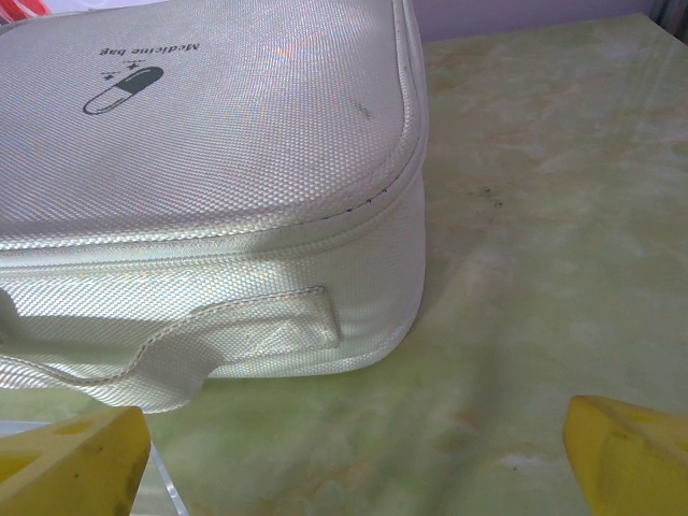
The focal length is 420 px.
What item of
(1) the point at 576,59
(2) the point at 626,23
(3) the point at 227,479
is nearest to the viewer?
(3) the point at 227,479

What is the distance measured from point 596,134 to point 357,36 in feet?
0.59

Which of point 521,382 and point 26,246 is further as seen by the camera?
point 521,382

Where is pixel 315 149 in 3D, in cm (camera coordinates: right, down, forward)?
(-1.0, -3.3, 12.7)

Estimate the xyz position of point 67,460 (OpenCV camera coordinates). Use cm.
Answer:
(-4.7, 3.4, 6.9)

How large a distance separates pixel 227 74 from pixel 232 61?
12 mm

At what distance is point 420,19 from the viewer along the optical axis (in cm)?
39.2

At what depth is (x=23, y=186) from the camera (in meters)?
0.14

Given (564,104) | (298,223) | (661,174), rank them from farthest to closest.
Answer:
1. (564,104)
2. (661,174)
3. (298,223)

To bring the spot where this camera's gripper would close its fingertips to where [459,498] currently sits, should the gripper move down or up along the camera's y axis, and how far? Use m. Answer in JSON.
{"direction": "down", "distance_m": 0.044}

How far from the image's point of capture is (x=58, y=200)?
0.423 ft

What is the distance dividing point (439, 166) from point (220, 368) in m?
0.18

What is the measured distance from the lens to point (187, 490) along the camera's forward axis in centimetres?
15.2

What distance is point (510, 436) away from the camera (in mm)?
151

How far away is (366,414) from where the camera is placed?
0.536 ft

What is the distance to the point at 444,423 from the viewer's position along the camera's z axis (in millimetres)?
157

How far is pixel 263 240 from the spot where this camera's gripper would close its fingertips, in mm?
52

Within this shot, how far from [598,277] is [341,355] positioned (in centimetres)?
12.6

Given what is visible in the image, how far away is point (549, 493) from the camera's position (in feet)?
0.45

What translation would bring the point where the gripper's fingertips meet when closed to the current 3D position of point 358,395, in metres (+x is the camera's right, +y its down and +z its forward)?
(0.003, 0.019, 0.076)

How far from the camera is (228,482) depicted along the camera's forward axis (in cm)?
15.2

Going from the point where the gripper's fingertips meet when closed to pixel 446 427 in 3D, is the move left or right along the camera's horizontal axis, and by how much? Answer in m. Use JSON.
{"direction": "right", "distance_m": 0.036}

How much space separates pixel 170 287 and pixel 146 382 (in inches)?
1.19

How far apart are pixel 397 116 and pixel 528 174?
148 mm

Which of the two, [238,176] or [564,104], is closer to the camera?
[238,176]

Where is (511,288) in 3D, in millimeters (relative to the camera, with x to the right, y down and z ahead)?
(76, 14, 194)

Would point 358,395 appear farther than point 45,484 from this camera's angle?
Yes
